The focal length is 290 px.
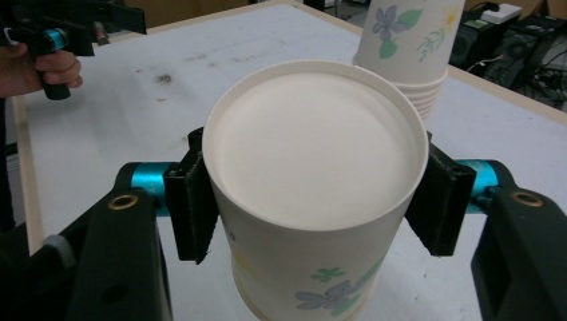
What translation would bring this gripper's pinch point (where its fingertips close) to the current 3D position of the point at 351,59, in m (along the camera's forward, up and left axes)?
(0.347, 0.166, -0.098)

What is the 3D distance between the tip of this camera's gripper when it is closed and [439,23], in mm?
145

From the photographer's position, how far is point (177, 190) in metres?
0.08

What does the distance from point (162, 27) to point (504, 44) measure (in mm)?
1556

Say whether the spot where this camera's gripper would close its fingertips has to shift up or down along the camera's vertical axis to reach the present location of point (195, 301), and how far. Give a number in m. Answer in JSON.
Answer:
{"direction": "down", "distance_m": 0.091}

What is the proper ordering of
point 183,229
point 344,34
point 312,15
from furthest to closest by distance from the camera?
1. point 312,15
2. point 344,34
3. point 183,229

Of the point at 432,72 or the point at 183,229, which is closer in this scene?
the point at 183,229

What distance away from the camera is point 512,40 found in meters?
1.35

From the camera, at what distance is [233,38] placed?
515 mm

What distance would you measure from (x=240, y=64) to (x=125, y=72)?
0.17 metres

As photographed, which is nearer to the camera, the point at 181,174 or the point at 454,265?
the point at 181,174

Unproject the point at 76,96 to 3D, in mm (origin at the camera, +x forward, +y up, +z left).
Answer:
(384, 84, 275)

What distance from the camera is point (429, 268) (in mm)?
215

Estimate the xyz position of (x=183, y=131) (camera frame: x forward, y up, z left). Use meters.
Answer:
(0.329, 0.032, 0.112)

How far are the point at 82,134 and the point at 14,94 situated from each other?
0.08m

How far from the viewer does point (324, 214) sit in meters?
0.07

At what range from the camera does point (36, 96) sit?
1.264 feet

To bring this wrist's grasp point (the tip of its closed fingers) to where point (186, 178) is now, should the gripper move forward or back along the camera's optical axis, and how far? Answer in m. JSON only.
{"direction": "back", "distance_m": 0.036}

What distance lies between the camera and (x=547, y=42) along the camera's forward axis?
4.435 ft

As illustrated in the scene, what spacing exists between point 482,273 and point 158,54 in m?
0.51

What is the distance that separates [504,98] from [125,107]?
48.8 cm

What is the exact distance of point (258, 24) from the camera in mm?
559

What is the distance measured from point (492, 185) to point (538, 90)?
2.00m

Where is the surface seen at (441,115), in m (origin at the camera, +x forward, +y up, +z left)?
(0.348, 0.053, -0.191)

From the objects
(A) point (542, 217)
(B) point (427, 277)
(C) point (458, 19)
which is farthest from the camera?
(B) point (427, 277)

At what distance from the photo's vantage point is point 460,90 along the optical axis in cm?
39.0

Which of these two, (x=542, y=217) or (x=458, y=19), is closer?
(x=542, y=217)
